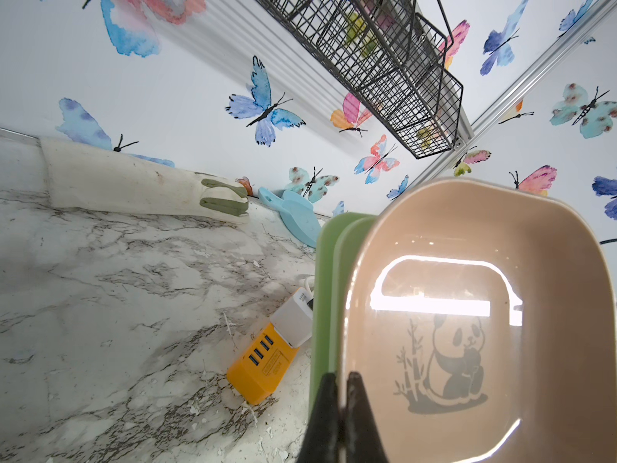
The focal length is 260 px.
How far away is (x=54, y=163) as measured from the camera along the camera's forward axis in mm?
318

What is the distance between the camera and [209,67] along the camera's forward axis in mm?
373

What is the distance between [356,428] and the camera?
63 mm

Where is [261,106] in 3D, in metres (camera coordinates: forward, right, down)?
(0.441, -0.075, -0.193)

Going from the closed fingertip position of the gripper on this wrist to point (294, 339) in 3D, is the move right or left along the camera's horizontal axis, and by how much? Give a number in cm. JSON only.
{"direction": "left", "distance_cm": 2.5}

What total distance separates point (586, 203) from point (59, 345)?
37.04 inches

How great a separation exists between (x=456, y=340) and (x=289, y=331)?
202 mm

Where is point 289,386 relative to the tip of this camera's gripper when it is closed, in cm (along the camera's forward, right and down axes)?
(23.7, -3.2, 13.2)

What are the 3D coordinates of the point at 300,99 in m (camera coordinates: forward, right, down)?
(0.460, -0.011, -0.216)

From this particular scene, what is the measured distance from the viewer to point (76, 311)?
0.250 meters

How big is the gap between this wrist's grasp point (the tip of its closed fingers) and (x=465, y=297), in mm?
100

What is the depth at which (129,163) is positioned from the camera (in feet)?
1.253

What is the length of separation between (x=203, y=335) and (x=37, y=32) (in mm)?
332

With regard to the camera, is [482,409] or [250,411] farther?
[250,411]

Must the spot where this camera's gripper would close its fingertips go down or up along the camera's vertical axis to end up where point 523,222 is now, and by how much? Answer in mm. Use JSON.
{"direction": "up", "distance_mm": 57}

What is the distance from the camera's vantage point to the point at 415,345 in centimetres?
13.9

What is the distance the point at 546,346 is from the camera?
0.469ft

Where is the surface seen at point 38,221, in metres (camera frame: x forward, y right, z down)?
(0.278, -0.256, -0.009)

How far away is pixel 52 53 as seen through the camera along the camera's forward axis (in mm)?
307

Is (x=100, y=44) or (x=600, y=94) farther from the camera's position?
(x=600, y=94)

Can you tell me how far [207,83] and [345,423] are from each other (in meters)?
0.427

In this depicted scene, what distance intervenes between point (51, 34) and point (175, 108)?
12.3 cm

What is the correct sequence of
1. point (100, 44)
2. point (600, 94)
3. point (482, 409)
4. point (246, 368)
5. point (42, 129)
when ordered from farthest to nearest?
point (600, 94) > point (42, 129) > point (100, 44) > point (246, 368) > point (482, 409)

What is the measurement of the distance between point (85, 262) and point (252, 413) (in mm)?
220

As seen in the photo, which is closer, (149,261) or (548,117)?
(149,261)

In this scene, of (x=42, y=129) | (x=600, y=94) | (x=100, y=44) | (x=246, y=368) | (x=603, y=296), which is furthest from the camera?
(x=600, y=94)

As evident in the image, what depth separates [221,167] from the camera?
490 mm
